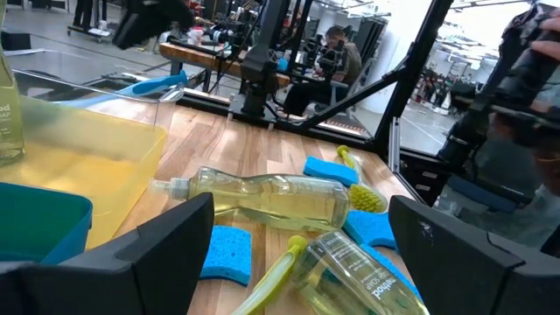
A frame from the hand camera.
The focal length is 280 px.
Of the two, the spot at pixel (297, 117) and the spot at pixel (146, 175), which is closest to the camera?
spot at pixel (146, 175)
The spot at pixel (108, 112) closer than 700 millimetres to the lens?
yep
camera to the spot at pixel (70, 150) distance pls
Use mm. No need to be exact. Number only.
424
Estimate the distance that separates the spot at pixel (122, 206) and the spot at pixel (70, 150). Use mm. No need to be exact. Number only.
194
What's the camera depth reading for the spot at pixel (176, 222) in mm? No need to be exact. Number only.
78
